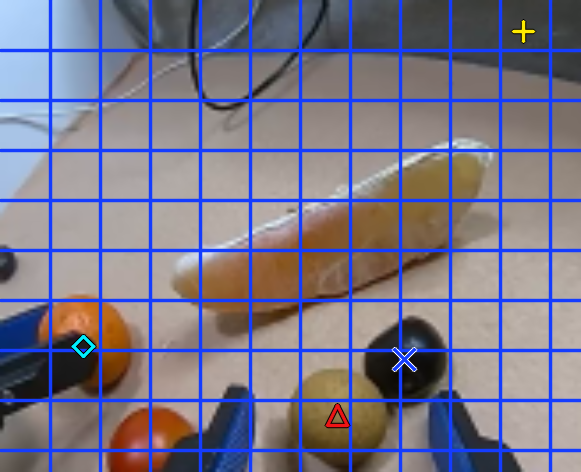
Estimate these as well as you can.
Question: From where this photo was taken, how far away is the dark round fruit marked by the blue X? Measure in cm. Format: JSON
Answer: {"result_cm": 11.4}

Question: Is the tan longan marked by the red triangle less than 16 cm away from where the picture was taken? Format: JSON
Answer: {"result": true}

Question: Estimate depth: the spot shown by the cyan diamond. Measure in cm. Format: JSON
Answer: {"result_cm": 14.7}

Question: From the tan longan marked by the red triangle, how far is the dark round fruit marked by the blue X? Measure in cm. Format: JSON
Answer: {"result_cm": 2.4}

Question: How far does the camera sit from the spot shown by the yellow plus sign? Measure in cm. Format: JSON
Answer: {"result_cm": 18.2}

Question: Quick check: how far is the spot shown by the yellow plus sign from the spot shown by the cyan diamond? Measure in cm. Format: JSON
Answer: {"result_cm": 23.8}

